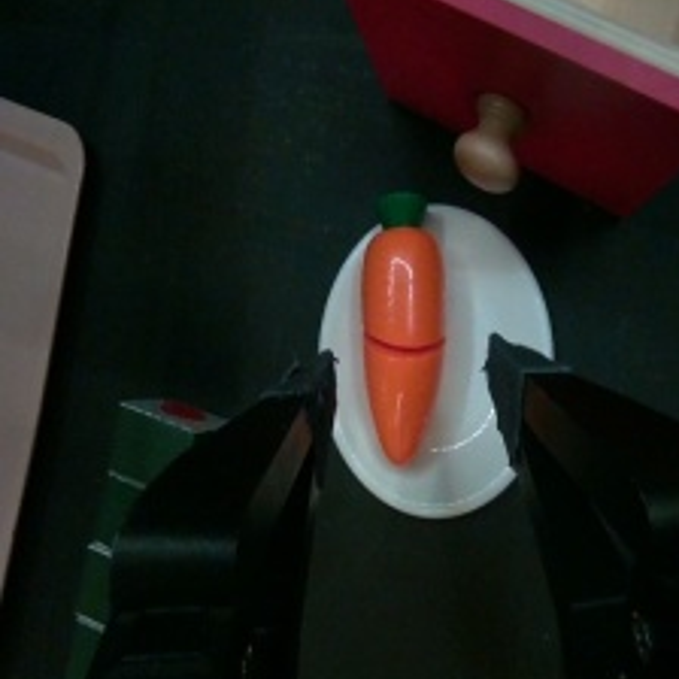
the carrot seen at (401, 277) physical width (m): 0.03
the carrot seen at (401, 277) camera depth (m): 0.18
